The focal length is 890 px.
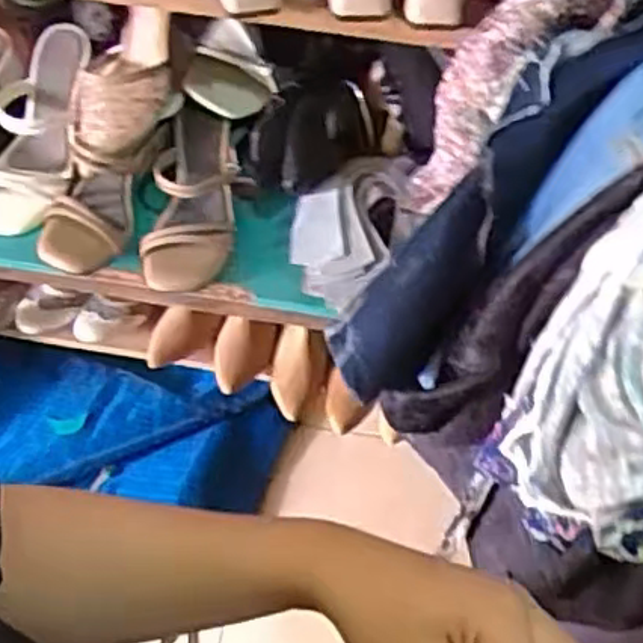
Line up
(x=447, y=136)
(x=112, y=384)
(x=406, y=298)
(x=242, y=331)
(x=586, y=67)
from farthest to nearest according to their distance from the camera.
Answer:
(x=112, y=384), (x=242, y=331), (x=447, y=136), (x=406, y=298), (x=586, y=67)

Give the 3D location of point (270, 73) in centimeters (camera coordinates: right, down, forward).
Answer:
(-5.4, -25.9, 94.2)

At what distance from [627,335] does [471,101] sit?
9.08 inches

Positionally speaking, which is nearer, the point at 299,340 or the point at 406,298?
the point at 406,298

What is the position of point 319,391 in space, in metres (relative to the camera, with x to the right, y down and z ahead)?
(-0.004, 0.098, 1.246)

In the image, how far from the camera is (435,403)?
65.8cm

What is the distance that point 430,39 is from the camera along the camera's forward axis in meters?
0.753

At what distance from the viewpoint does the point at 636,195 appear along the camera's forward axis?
53.1cm

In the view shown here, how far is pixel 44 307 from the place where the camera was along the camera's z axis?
1.293 meters

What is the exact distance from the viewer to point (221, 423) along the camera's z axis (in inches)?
56.00

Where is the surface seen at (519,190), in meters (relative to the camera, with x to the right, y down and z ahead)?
(0.131, -0.087, 0.602)

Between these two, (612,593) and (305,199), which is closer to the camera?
(612,593)

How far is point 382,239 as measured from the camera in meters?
0.862

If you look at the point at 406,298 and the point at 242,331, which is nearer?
the point at 406,298

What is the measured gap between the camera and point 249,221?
985 millimetres

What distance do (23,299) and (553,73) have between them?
0.919 metres

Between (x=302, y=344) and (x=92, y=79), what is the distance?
18.90 inches

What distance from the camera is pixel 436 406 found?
26.08 inches

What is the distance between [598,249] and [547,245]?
4.1 centimetres

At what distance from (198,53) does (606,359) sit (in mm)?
588

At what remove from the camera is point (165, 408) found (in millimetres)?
1427

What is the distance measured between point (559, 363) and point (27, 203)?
1.996 feet

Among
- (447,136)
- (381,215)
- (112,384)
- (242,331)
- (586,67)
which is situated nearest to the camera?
(586,67)
